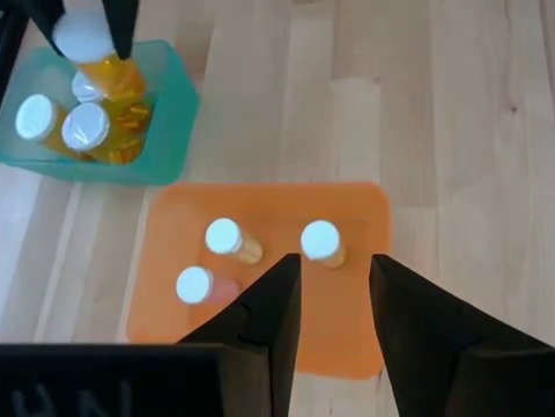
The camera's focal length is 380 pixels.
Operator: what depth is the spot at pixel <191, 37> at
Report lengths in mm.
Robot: Its depth is about 447 millimeters.
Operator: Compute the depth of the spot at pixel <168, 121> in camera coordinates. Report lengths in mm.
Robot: Maybe 356 millimeters.
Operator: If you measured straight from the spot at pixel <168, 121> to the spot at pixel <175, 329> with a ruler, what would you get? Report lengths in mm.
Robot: My estimate is 189 millimeters.
